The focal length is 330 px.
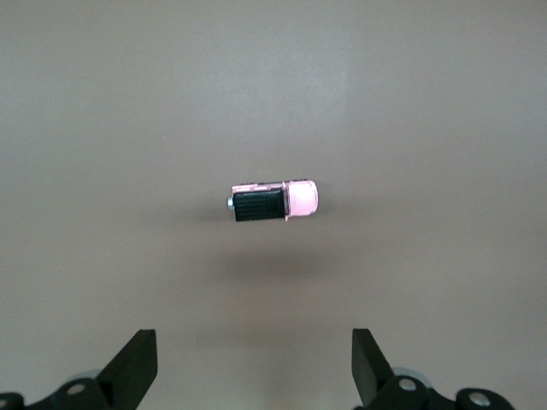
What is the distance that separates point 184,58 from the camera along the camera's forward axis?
464 millimetres

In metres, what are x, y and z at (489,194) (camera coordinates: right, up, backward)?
(0.328, 0.022, -0.506)

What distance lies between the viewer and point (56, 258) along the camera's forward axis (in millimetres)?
527

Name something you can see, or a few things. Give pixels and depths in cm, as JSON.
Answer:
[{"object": "jeep", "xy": [274, 202], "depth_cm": 46.5}]

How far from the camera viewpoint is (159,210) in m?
0.511

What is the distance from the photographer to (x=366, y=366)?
123 mm

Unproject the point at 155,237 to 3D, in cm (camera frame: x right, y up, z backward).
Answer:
(-18.9, -4.5, -52.0)

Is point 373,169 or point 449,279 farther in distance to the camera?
point 449,279

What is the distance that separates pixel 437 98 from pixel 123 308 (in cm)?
58.9

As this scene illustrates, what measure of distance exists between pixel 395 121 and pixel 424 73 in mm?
76

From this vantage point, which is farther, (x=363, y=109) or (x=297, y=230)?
(x=297, y=230)

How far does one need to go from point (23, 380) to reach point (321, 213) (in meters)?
0.590

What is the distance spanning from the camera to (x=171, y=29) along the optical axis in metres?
0.456

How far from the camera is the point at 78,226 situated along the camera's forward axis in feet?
1.693

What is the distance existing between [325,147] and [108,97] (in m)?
0.322

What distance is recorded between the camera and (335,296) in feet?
1.776

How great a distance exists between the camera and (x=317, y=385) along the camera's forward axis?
0.576m
